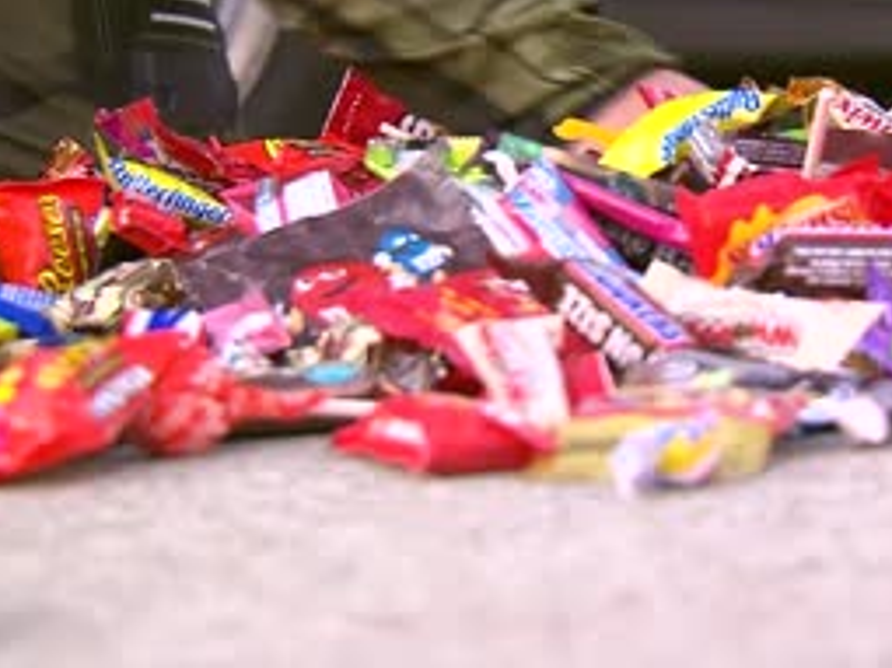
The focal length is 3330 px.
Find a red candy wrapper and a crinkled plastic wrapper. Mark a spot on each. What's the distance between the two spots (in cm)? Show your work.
Red candy wrapper: pixel (26, 414), depth ≈ 119.8 cm
Crinkled plastic wrapper: pixel (348, 239), depth ≈ 143.8 cm
Gap in the image plane ≈ 11.6 cm
Depth gap = 143.8 - 119.8 = 24.0 cm
Distance = √(gap in the image plane² + depth gap²) = √(11.6² + 24.0²) = 26.7 cm
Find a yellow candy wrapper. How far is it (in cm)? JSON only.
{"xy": [655, 449], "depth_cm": 117.1}
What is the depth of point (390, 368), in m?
1.320
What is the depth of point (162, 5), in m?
2.034
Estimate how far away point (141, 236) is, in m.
1.546
